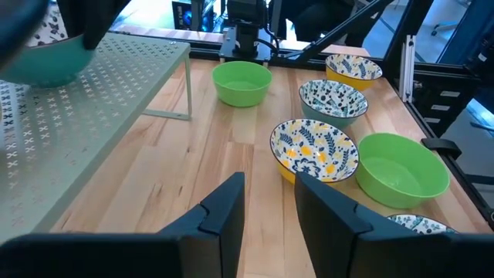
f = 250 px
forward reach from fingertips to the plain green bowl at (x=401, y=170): 255 mm
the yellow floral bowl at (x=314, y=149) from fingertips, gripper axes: Right: 92 mm, down: 90 mm, forward: 269 mm
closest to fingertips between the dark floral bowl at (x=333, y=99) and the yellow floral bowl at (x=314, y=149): The yellow floral bowl
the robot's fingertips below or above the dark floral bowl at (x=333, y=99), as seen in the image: Below
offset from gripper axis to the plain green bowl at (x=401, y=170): Right: 229 mm, down: 120 mm
